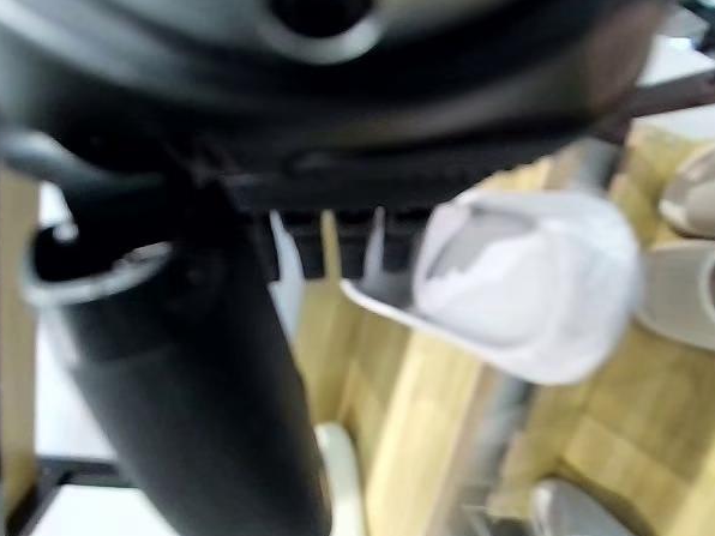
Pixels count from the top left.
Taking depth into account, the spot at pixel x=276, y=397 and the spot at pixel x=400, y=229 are 2.8 inches apart.
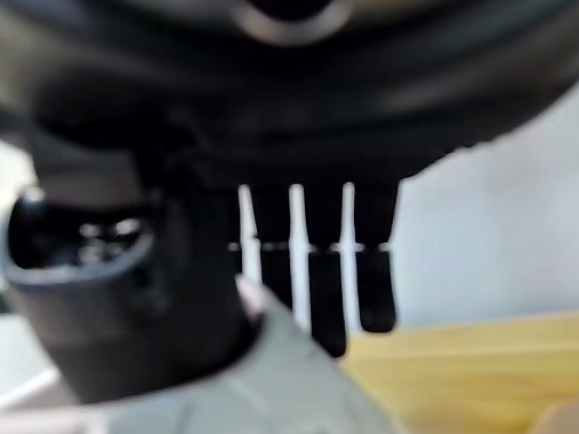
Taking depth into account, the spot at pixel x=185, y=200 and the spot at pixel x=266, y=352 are 1.5 inches apart.
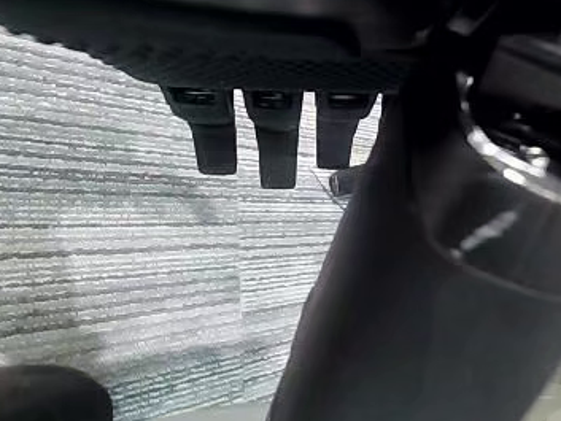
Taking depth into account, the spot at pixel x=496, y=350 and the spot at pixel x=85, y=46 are 2.5 inches apart.
